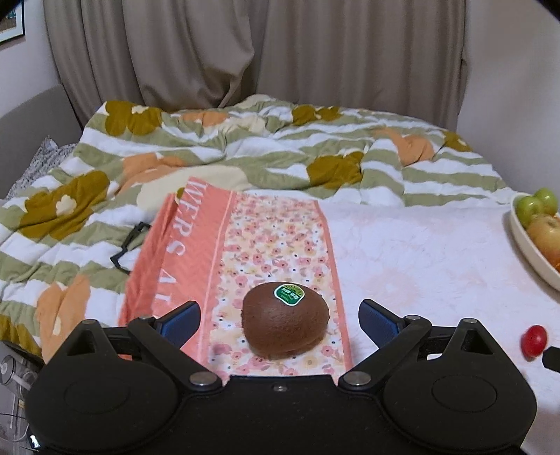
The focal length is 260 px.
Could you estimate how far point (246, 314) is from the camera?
6.9 in.
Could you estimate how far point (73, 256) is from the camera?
19.9 in.
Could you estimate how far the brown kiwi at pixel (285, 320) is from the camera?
6.6 in.
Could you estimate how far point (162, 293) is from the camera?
8.6 in.
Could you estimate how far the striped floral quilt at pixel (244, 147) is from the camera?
30.4 in.
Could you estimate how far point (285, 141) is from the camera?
32.9 in.
